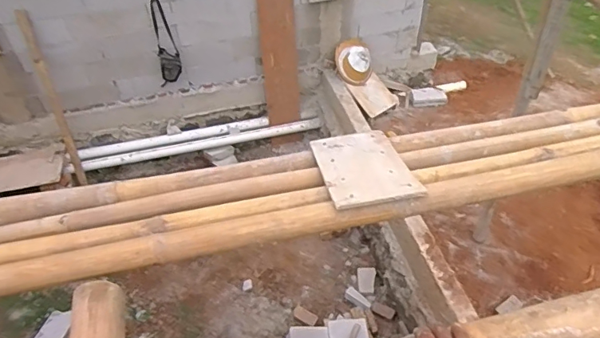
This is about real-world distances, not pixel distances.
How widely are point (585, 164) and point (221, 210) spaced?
72.9cm

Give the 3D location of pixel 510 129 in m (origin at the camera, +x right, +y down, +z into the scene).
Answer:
(0.492, -0.092, 1.099)

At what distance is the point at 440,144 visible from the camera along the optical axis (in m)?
1.068

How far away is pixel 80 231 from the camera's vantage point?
0.955 m

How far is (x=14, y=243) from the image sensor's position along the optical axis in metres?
0.921

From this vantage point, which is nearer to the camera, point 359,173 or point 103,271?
point 103,271

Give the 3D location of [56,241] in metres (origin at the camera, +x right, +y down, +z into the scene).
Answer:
(-0.483, 0.143, 0.932)

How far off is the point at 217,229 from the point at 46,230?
37.2 cm

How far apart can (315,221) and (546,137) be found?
576 millimetres

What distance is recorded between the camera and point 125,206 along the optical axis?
3.314 ft

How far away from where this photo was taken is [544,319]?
24.30 inches

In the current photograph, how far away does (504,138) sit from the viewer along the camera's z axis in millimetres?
1070

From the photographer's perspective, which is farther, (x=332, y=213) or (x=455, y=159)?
(x=455, y=159)

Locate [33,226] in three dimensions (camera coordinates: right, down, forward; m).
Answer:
(-0.539, 0.117, 0.949)

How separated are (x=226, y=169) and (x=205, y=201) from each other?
8.7cm

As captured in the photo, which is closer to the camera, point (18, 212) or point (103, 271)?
point (103, 271)

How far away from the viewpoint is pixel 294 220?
86.7 cm

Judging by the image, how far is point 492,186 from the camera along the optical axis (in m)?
0.913

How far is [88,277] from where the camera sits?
836 mm

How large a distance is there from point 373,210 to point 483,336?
32.4cm

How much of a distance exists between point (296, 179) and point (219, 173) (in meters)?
0.179
